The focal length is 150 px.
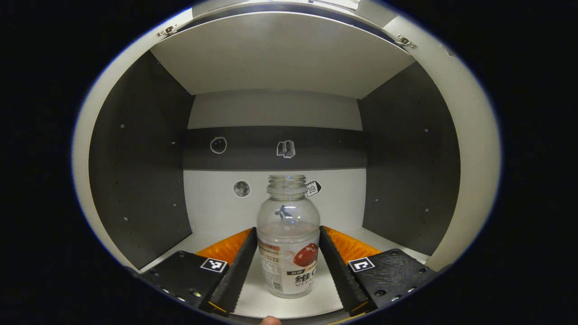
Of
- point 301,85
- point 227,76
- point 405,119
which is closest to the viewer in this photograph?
point 405,119

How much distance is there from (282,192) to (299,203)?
0.060ft

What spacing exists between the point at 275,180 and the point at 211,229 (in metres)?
0.32

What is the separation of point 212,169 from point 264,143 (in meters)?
0.14

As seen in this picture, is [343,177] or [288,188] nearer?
[288,188]

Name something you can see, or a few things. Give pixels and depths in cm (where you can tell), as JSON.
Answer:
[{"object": "cabinet", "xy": [140, 162]}, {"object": "pale shelf", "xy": [289, 303]}, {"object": "bottle", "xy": [288, 239], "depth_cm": 10.6}]

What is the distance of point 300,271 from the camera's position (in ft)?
0.34

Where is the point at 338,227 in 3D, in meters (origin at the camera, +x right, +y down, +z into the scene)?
(0.143, 0.200, 0.354)

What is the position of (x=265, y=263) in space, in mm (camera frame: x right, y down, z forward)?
(-23, 115, 113)

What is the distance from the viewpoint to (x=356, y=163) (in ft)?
1.17

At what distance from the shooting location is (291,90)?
33.1 centimetres

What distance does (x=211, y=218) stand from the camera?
308 millimetres

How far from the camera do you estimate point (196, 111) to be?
0.992 ft

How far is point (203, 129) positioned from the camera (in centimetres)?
30.5

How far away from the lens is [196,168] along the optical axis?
0.30 meters

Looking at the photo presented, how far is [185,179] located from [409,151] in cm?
50.7

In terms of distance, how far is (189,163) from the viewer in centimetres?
30.0

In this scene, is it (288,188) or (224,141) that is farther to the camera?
(224,141)
